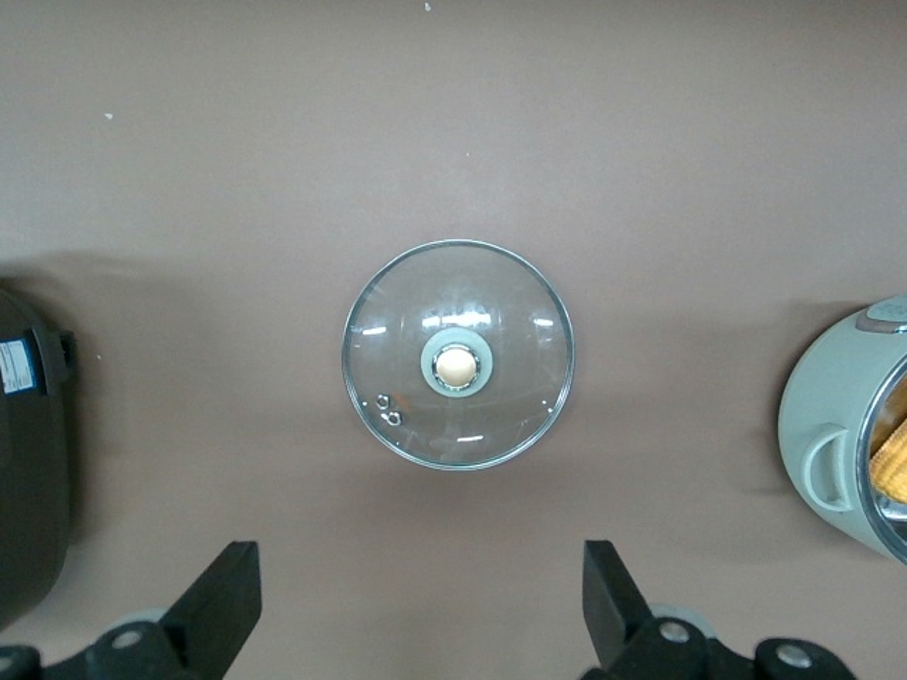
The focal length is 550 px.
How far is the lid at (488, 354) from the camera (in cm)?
56.7
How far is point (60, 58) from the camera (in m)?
0.54
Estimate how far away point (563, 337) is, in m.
0.56
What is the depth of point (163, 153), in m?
0.55
